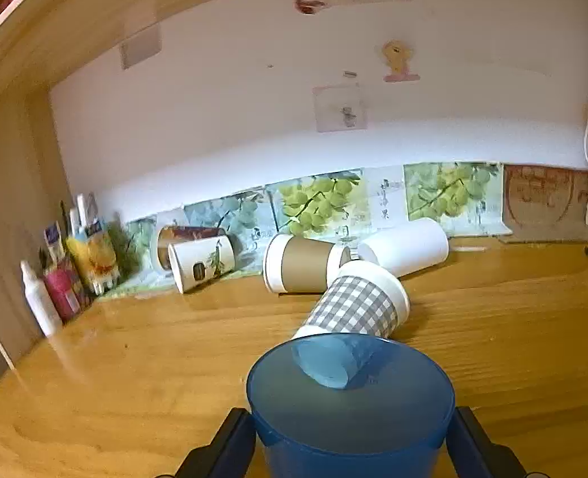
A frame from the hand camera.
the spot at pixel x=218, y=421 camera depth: 23.9 centimetres.
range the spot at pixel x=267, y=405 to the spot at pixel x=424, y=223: 33.3 centimetres.
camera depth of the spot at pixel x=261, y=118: 51.6 centimetres.
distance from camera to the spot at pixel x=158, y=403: 27.2 centimetres.
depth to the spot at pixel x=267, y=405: 10.0 centimetres.
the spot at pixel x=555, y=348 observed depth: 21.9 centimetres.
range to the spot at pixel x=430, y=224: 38.2 centimetres.
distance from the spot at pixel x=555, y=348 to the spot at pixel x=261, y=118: 48.1 centimetres.
